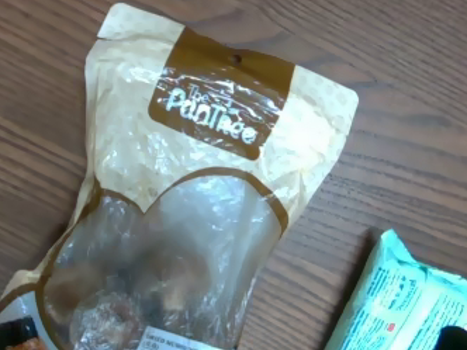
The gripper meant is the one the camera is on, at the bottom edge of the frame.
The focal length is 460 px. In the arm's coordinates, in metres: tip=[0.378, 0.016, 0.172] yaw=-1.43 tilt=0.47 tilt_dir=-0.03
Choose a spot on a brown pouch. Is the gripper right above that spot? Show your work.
Brown pouch: at (179, 198)
Where the gripper would land: (183, 251)
Offset right in the picture ≈ -0.003 m
Offset up in the picture ≈ 0.028 m
Picture right, in the arm's axes = (cos(yaw), sin(yaw)) = (cos(-1.43), sin(-1.43)) = (0.140, -0.990)
Picture up, in the arm's axes = (-sin(yaw), cos(yaw)) = (0.990, 0.140)
Move = offset right * picture right + offset up * picture up = -0.003 * (0.140, -0.990) + 0.028 * (0.990, 0.140) = (0.027, 0.007) m
New position = tip + move = (0.378, 0.016) + (0.027, 0.007) = (0.405, 0.023) m
Distance to move = sqrt(0.027^2 + 0.007^2) = 0.028 m
Lined up (within 0.02 m)? 0.028 >= 0.02, so no
